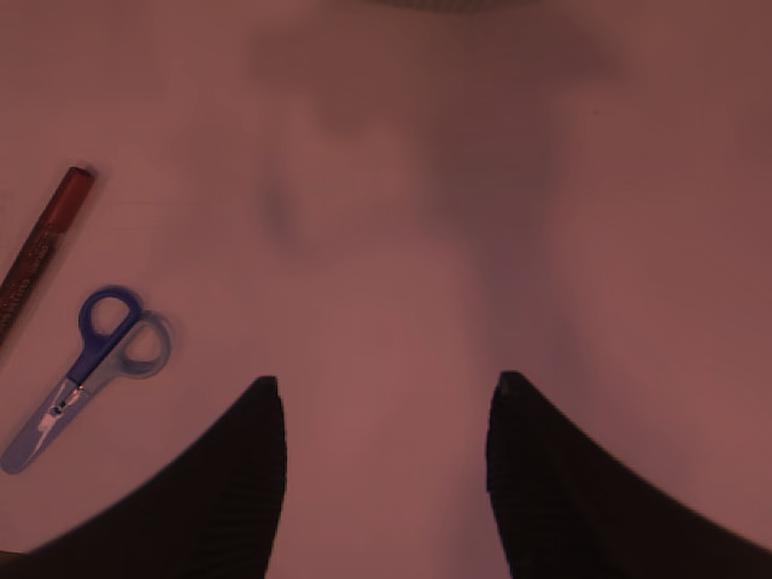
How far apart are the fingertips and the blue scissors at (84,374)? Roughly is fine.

25 centimeters.

